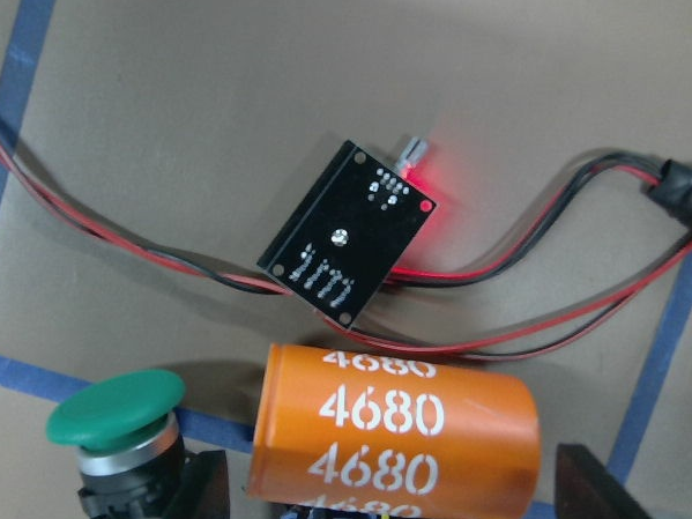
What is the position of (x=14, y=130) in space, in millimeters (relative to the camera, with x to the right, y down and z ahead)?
(-107, -42, 172)

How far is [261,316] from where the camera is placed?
18.4 cm

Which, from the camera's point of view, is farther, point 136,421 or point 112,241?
point 112,241

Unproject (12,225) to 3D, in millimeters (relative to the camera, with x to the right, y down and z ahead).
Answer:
(-109, -11, 175)

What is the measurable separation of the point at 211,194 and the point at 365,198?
52mm

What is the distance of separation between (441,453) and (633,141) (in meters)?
0.129

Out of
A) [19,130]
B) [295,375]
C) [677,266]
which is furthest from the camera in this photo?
[677,266]

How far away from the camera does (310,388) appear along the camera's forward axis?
147 millimetres

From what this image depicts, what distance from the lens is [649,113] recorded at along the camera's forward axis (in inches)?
7.43

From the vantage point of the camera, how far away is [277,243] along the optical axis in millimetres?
168

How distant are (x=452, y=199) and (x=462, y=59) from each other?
47mm

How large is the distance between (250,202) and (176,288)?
0.038m

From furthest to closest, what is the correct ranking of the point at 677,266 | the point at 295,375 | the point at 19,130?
the point at 677,266 > the point at 19,130 > the point at 295,375

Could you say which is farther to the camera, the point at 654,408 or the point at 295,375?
the point at 654,408

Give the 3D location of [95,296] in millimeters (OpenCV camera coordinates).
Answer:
(-84, 12, 179)

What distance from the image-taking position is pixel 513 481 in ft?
0.485

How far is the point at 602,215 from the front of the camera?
191 mm

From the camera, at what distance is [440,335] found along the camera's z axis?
190mm

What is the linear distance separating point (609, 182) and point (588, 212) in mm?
13

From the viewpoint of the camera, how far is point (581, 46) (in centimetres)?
18.5

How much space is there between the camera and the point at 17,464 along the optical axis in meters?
0.183

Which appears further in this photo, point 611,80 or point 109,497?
point 611,80

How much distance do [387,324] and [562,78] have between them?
105mm
